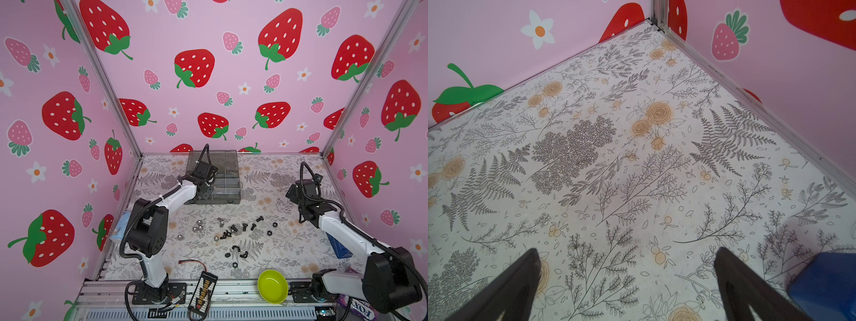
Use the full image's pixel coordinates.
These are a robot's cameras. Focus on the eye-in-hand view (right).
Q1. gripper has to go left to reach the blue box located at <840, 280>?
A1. nope

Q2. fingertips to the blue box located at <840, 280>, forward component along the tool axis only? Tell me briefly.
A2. Approximately 27 mm.

